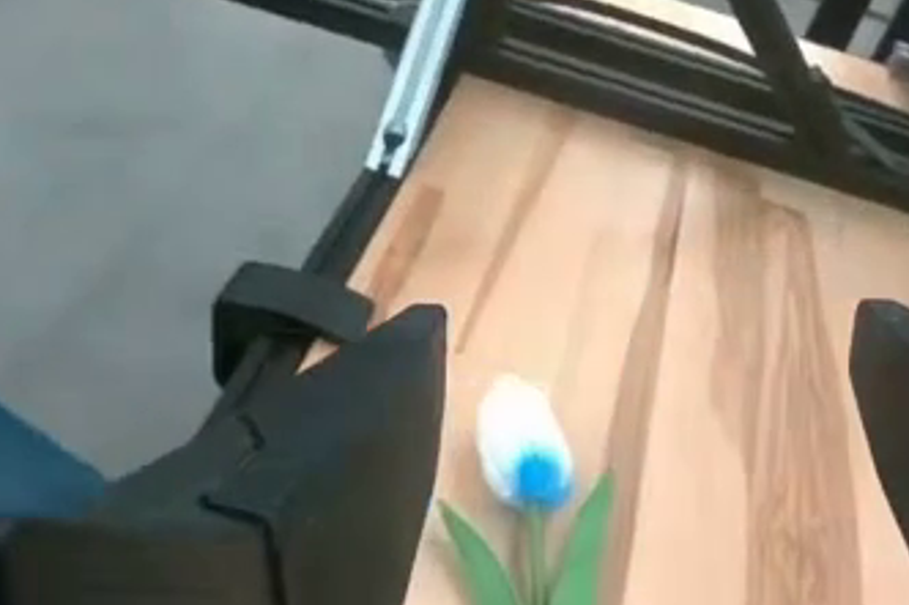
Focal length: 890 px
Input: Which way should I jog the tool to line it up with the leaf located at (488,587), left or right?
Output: Left.
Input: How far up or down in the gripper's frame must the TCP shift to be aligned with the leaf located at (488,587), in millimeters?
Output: Down 177 millimeters.
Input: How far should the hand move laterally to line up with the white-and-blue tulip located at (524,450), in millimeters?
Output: Left 26 millimeters.
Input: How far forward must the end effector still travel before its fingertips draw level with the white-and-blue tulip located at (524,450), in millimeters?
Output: 173 millimeters.
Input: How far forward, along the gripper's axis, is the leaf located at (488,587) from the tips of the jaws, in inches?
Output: 5.4 inches.
